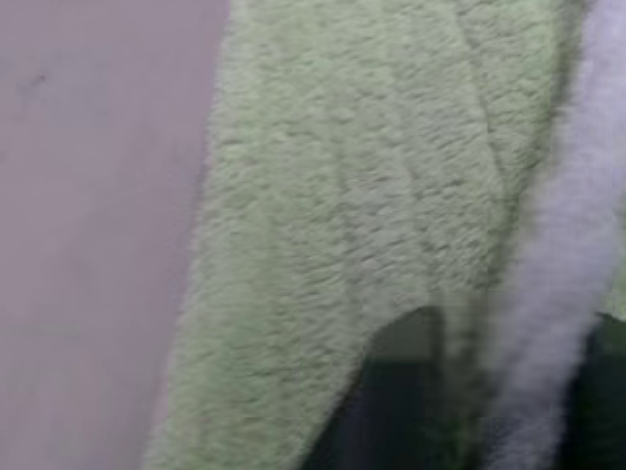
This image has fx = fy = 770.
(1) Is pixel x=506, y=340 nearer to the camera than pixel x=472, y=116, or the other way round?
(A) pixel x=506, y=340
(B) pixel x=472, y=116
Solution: (A)
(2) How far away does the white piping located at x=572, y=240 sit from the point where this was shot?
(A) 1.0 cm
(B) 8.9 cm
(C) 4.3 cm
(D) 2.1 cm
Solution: (B)
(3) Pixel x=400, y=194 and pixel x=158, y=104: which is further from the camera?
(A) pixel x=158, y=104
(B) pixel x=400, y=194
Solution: (A)
